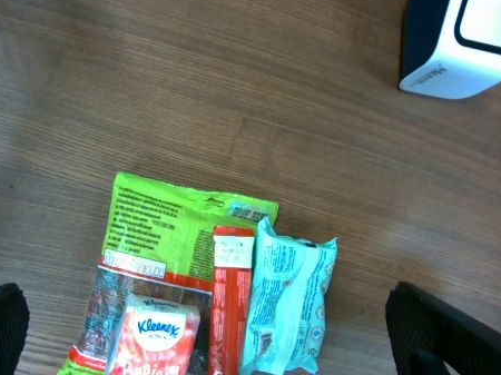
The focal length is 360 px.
1. Seen from the camera, does reaching the green packet at (x=165, y=215) from its left put the hand between the pale teal plastic packet at (x=286, y=329) and the green packet at (x=165, y=215)?
No
2. From the camera's view, a person staring at the green packet at (x=165, y=215) hears 'look at the pale teal plastic packet at (x=286, y=329)'. Which way do they turn, right or left?
Right
